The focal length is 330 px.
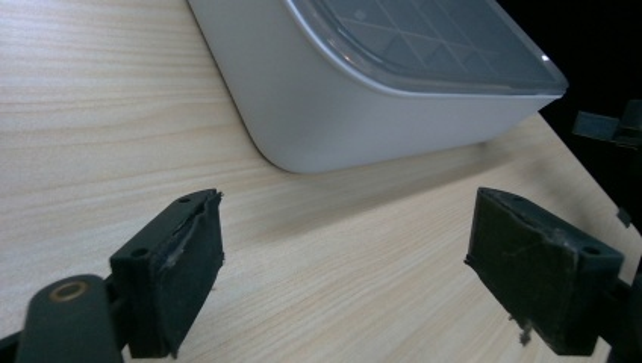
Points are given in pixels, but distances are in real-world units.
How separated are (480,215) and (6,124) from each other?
0.173 m

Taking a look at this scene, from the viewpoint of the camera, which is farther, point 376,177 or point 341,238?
point 376,177

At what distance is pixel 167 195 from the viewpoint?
0.145m

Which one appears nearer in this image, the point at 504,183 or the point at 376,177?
the point at 376,177

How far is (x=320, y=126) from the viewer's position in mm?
152

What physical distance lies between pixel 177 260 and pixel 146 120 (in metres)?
0.114

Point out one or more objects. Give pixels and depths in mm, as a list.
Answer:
- box [364,97]: 136 mm

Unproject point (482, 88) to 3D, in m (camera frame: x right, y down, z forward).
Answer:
(0.091, -0.053, 0.184)

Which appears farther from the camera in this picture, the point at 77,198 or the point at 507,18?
the point at 507,18

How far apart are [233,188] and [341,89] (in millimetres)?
73

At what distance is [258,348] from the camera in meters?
0.132

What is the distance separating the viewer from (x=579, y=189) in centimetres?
45.2

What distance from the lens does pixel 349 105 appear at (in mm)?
140

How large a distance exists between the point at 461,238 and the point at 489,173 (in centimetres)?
11.9

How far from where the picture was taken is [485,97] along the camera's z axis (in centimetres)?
19.1

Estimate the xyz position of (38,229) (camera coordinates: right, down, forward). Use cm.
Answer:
(-9.9, 1.7, 11.4)

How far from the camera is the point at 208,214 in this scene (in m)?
0.087

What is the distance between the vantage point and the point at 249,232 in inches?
6.18
